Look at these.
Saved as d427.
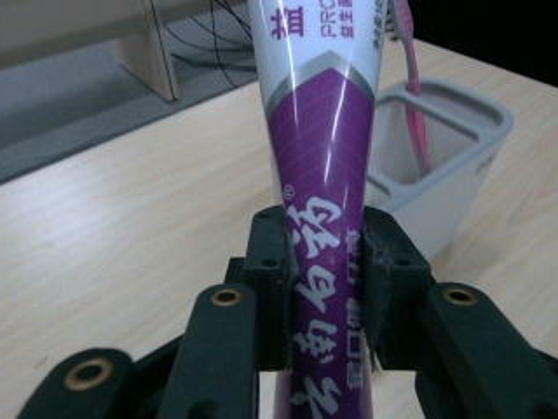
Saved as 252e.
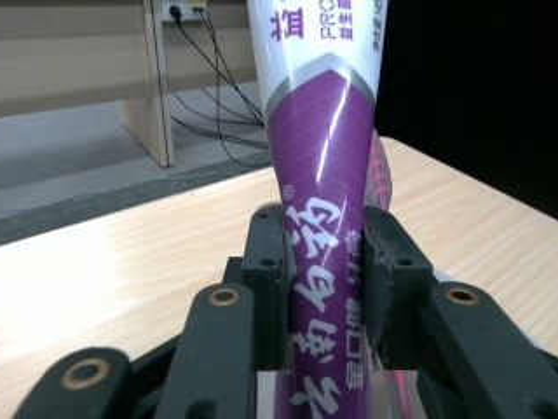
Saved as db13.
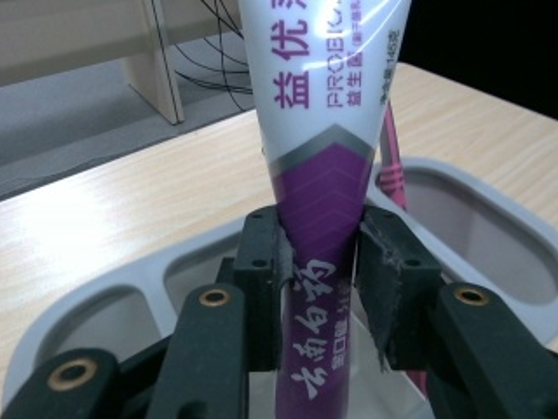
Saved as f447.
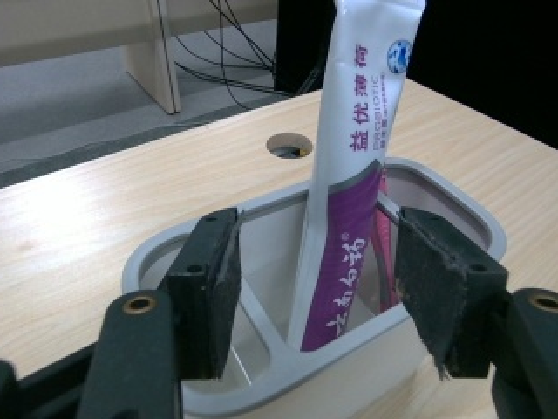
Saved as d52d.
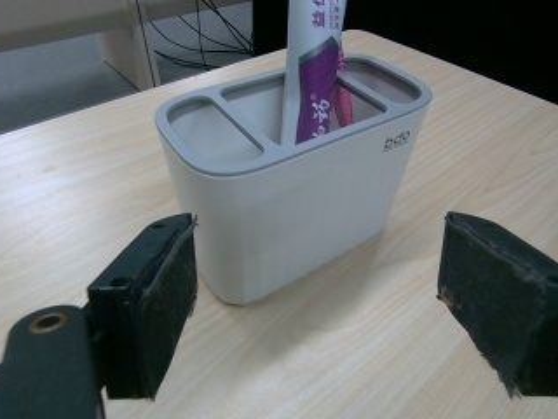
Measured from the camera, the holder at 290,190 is 18.5 cm away.
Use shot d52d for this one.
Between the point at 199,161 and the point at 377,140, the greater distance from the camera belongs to the point at 377,140.
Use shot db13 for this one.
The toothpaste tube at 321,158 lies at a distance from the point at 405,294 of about 3.3 cm.
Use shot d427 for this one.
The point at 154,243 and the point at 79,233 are 6.6 cm apart.
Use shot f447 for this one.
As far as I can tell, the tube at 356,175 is 14.8 cm from the camera.
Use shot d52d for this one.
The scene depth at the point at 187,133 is 21.1 cm.
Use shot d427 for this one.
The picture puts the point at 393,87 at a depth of 25.2 cm.
